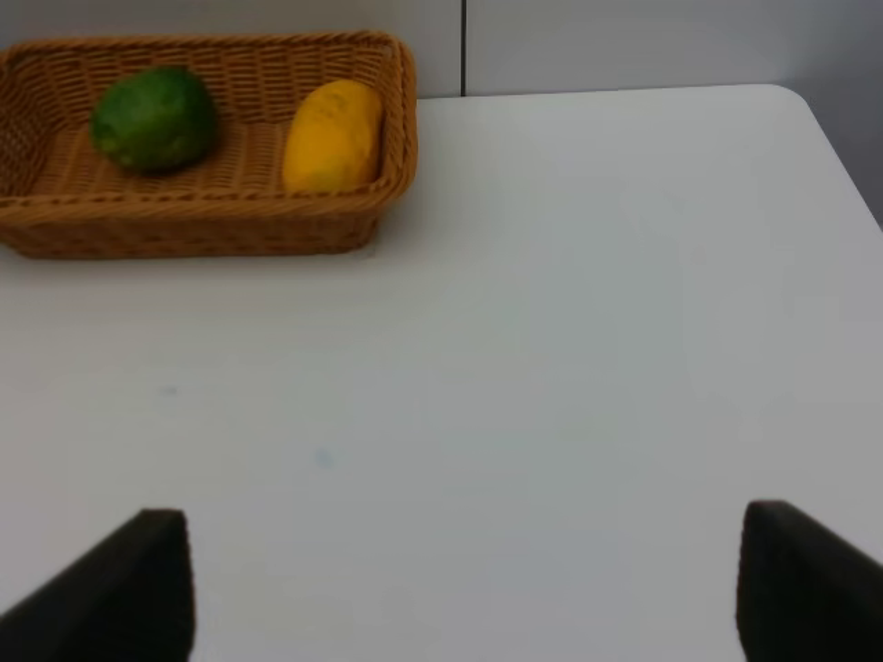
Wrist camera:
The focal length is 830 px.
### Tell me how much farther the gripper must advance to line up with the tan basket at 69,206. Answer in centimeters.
37.1 cm in the pointing direction.

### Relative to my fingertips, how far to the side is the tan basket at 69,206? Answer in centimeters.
Looks like 21.4 cm left.

